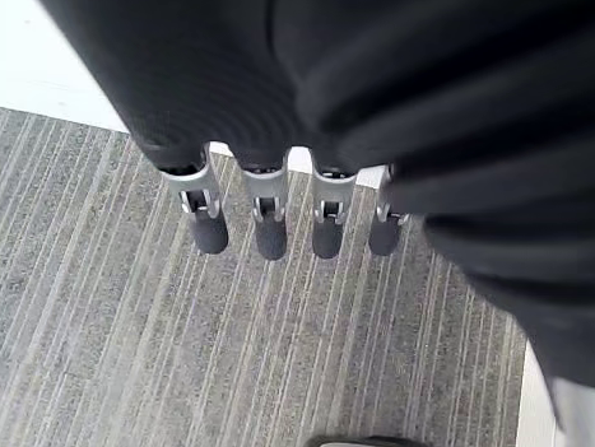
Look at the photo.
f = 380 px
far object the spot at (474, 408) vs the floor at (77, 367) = floor at (77, 367)
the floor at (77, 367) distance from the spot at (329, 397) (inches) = 14.4
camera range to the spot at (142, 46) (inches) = 2.6
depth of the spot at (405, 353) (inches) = 21.1
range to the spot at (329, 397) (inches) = 20.9
